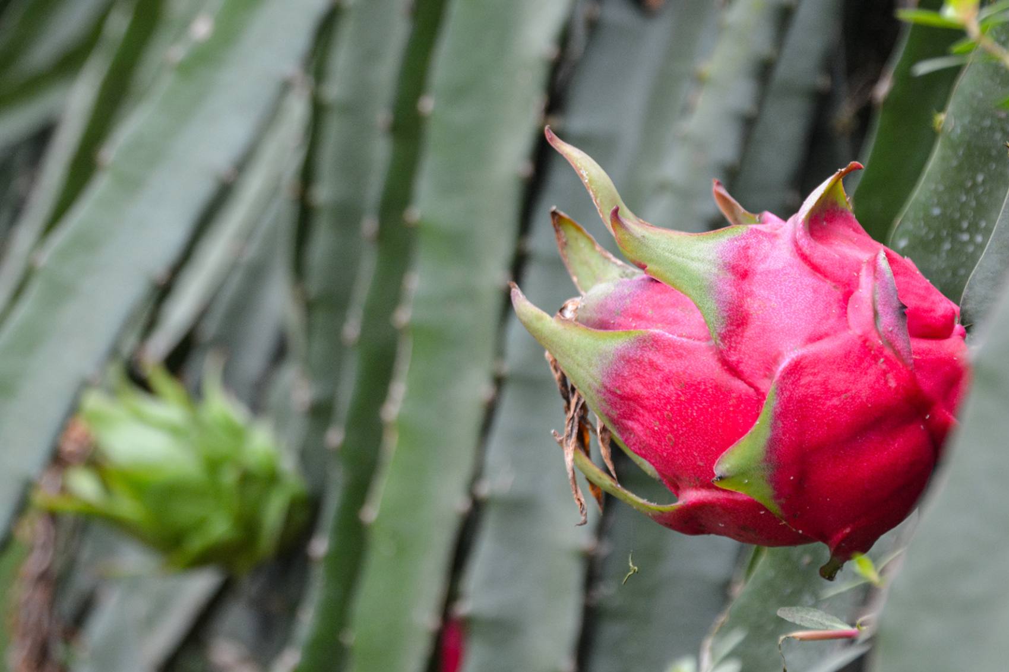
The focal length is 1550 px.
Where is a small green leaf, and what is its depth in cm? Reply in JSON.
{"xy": [812, 618], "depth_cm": 41.4}
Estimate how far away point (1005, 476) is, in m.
0.286
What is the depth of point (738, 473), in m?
0.365
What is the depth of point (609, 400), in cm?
39.2
